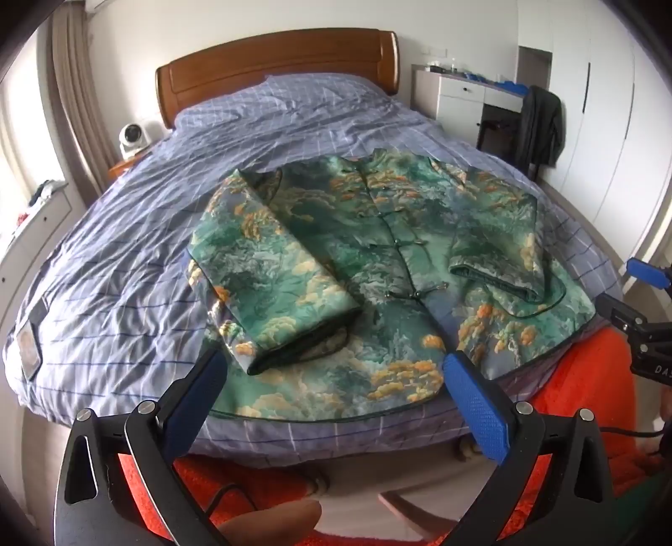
estimated depth of the bed at pixel x=125, y=260: 16 inches.
distance from camera to the green brocade jacket at pixel x=377, y=260: 14 inches.
pixel x=331, y=97 distance to camera: 50 inches.
the knot-button placket at pixel x=399, y=244 camera depth: 15 inches.
nearest pick (pixel x=175, y=135, pixel x=329, y=283): Pixel x=329, y=283.
